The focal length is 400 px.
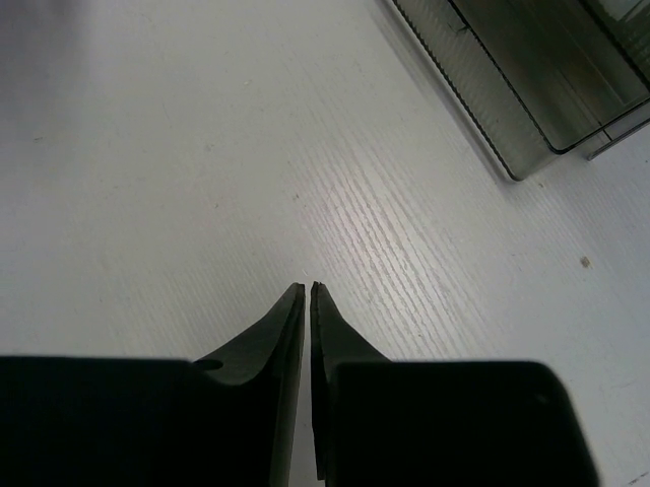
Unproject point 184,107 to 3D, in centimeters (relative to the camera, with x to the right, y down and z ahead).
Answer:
(-9.8, -10.0, 27.6)

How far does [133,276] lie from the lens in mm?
259

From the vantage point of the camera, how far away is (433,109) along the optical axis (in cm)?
26.8

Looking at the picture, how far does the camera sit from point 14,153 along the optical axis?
0.28 metres

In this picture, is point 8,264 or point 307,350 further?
point 8,264

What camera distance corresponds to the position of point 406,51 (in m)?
0.28

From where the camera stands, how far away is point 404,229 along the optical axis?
25.6cm

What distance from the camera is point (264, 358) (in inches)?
3.17

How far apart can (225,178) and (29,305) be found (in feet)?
0.50

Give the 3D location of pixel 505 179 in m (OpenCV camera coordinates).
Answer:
(0.118, -0.046, 0.259)

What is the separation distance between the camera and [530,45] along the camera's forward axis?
261 mm

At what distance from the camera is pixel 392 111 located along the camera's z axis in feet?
0.88

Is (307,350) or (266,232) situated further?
(266,232)

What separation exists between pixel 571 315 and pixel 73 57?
38.3 cm

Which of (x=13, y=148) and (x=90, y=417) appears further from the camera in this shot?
(x=13, y=148)

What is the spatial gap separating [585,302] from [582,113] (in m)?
0.12

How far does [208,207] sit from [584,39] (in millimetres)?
252
